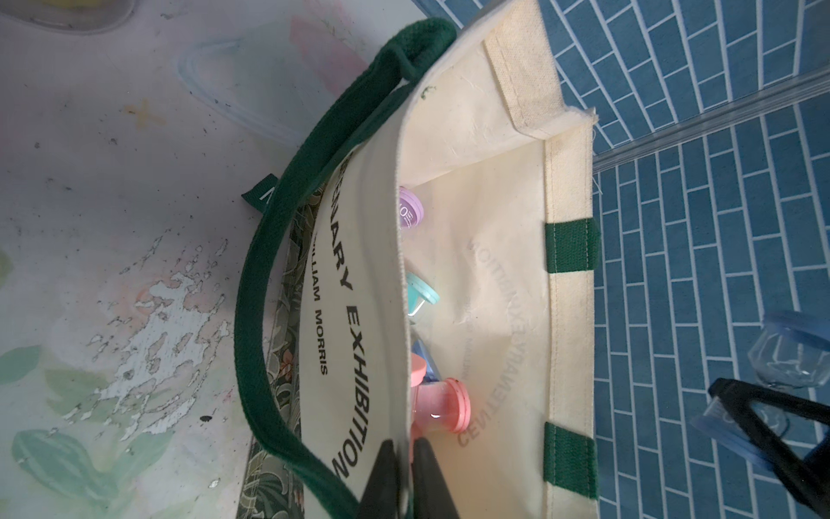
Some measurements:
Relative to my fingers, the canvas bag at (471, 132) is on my right.
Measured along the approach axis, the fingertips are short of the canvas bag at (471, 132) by six inches.
